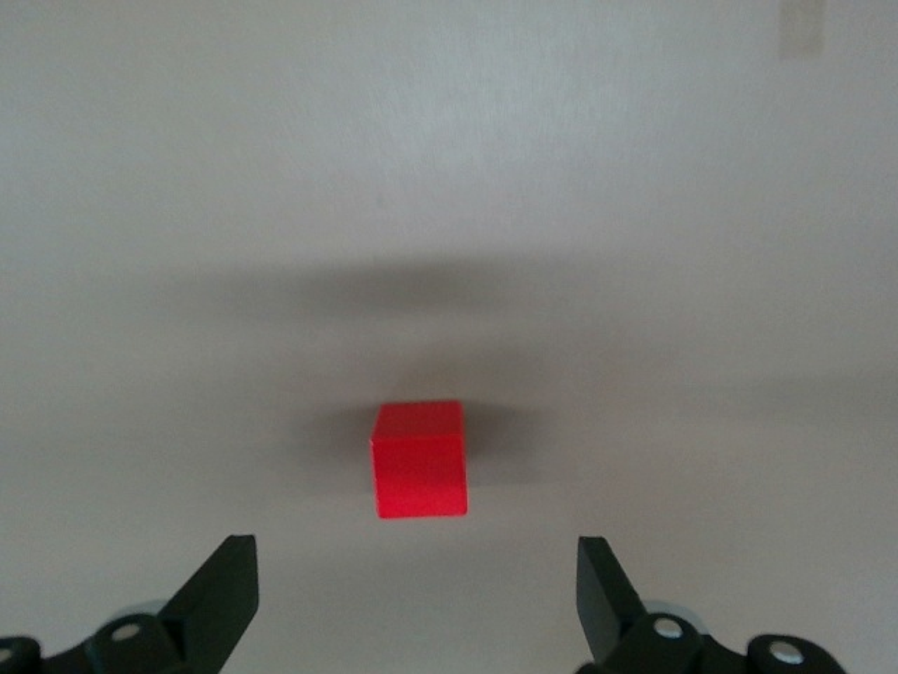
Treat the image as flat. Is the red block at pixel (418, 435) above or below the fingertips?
In the image, the red block at pixel (418, 435) is above the fingertips.

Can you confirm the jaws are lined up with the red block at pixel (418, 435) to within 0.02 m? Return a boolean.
True

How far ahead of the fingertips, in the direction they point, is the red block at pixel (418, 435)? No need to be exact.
Around 5 in to go.

